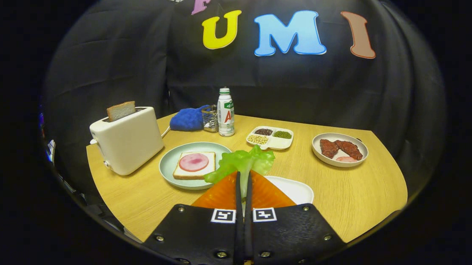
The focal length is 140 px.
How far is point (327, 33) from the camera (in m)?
0.44
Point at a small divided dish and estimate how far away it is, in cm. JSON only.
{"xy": [271, 137], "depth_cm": 50.3}
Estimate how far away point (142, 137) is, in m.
0.32
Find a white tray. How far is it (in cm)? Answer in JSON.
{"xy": [296, 188], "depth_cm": 25.5}
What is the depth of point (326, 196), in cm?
22.0
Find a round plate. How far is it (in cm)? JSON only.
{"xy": [340, 149], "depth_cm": 37.1}
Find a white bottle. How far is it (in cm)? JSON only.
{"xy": [226, 112], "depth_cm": 51.4}
